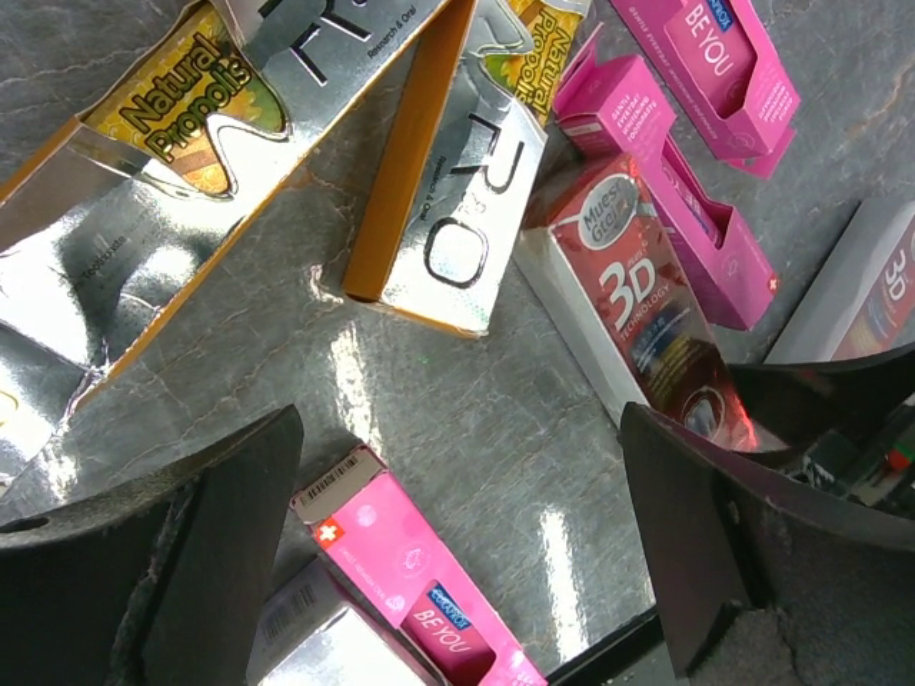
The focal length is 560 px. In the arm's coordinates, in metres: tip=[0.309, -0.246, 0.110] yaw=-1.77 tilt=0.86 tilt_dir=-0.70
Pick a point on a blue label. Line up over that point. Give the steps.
Blue label: at (439, 596)
Spot straight below the gripper: (346, 359)
Gap right in the image ≈ 0.029 m
Gap up in the image ≈ -0.103 m
Image right, in the arm's axes = (cos(yaw), sin(yaw)) = (cos(-1.77), sin(-1.77)) = (-0.198, -0.980)
Image up, in the arm's axes = (-sin(yaw), cos(yaw)) = (0.980, -0.198)
Move = gap right × image right + gap up × image up = 0.029 × (-0.198, -0.980) + (-0.103) × (0.980, -0.198) = (-0.107, -0.008) m
Target = tip + move = (0.309, -0.246) + (-0.107, -0.008) = (0.202, -0.254) m
Distance to move = √((-0.107)² + (-0.008)²) = 0.107 m
Lined up before the move (within 0.02 m)? 0.107 ≥ 0.02, so no
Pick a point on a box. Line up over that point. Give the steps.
Box: at (709, 46)
Spot straight below the gripper: (346, 359)
Gap right in the image ≈ 0.182 m
Gap up in the image ≈ 0.147 m
Image right, in the arm's axes = (cos(yaw), sin(yaw)) = (cos(-1.77), sin(-1.77)) = (-0.198, -0.980)
Image up, in the arm's axes = (-sin(yaw), cos(yaw)) = (0.980, -0.198)
Move = gap right × image right + gap up × image up = 0.182 × (-0.198, -0.980) + 0.147 × (0.980, -0.198) = (0.108, -0.207) m
Target = tip + move = (0.309, -0.246) + (0.108, -0.207) = (0.417, -0.453) m
Distance to move = √(0.108² + (-0.207)²) = 0.233 m
Lined up before the move (within 0.02 m)? 0.233 ≥ 0.02, so no
